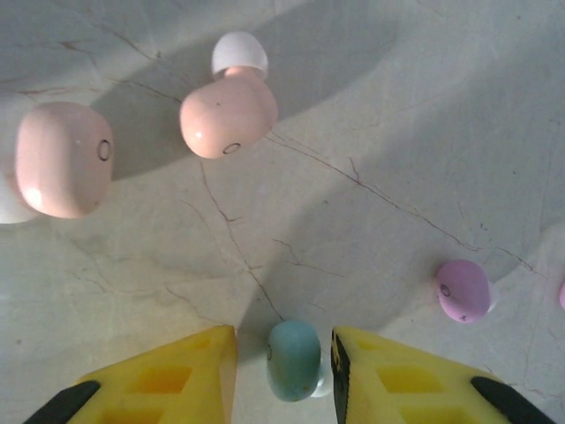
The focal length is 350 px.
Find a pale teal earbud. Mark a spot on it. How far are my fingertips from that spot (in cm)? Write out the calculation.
Where the fingertips would meet: pixel (283, 344), depth ≈ 9.3 cm
Pale teal earbud: pixel (293, 358), depth ≈ 8.9 cm
Ahead = object depth - fingertip depth = 8.9 - 9.3 = -0.4 cm
Right of the fingertips ≈ 0.2 cm
Down from the fingertips ≈ 0.2 cm
Distance = sqrt(ahead^2 + right^2 + down^2) = sqrt((-0.4)^2 + 0.2^2 + 0.2^2) = 0.5 cm
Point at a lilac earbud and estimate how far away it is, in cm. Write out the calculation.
Position in the image: (463, 290)
Edge pixels: (462, 260), (468, 322)
Apparent size = sqrt((468 - 462)^2 + (322 - 260)^2) = 62 px
Real size ≈ 2.1 cm
Depth = focal length * real size / apparent size = 350 * 2.1 / 62 = 11.9 cm
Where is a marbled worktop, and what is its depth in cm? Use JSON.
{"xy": [380, 142], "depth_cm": 10.1}
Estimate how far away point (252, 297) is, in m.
0.094
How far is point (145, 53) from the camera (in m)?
0.073
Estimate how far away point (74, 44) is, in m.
0.068
